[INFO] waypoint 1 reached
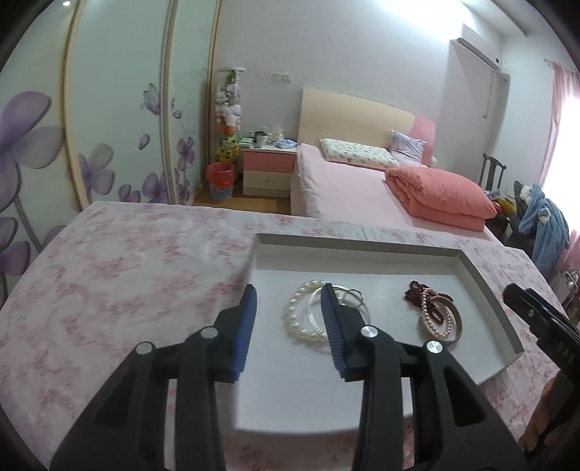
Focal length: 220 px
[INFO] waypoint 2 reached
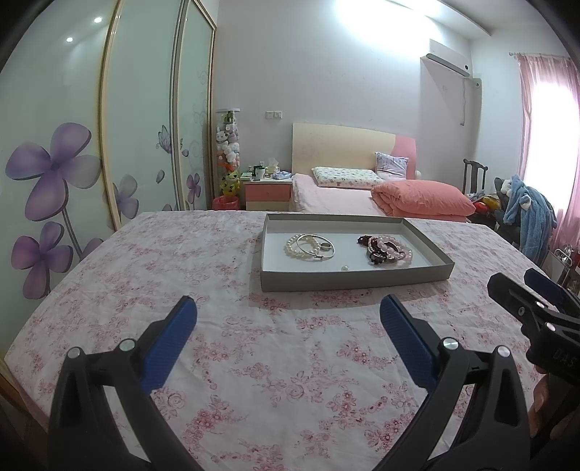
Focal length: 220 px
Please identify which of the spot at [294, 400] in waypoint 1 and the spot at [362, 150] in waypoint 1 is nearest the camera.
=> spot at [294, 400] in waypoint 1
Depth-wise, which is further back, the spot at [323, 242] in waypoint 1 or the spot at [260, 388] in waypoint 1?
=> spot at [323, 242] in waypoint 1
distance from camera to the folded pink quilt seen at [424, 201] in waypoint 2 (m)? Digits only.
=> 1.23
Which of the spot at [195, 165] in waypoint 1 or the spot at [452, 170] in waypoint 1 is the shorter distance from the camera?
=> spot at [195, 165] in waypoint 1
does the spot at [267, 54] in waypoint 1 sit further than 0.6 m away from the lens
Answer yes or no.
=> Yes
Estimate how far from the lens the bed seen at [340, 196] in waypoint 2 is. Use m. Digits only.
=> 1.75
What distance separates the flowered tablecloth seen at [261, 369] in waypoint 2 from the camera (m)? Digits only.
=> 0.19
